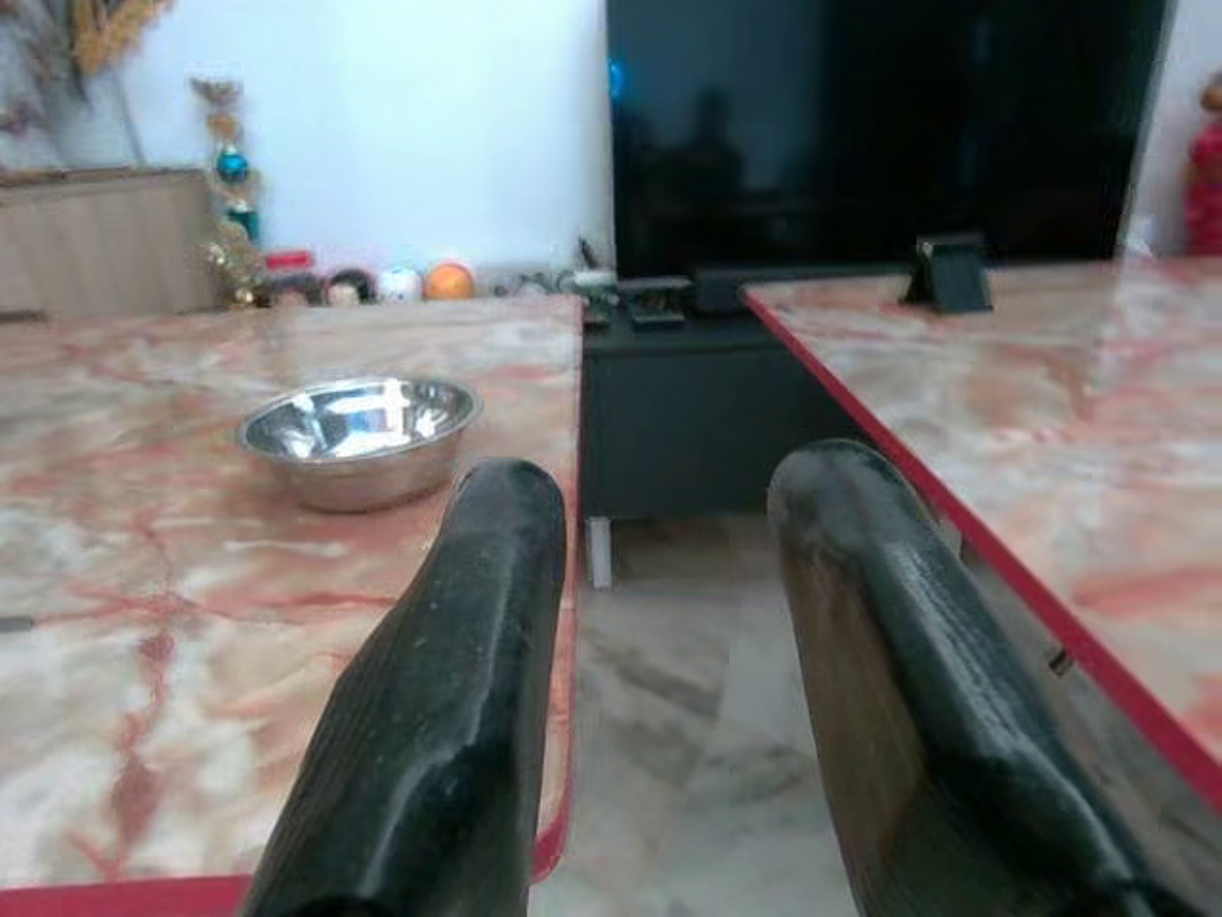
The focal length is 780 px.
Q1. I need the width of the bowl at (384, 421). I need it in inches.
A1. 5.0

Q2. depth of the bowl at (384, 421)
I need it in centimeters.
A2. 51.9

